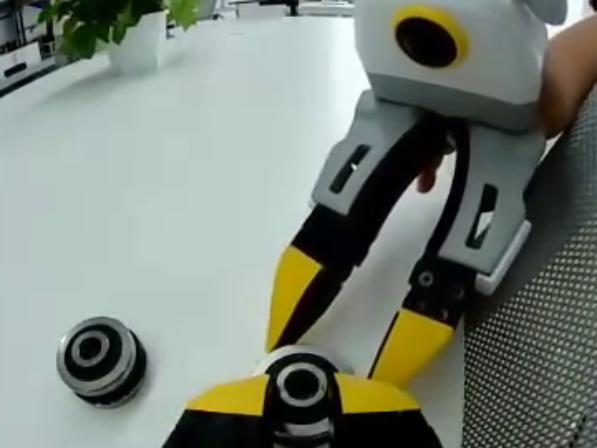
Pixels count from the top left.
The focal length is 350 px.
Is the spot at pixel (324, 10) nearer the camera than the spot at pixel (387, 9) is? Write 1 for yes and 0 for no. 0
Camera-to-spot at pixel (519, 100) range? 10.0 centimeters
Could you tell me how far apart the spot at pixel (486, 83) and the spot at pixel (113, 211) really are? 25.9 centimeters
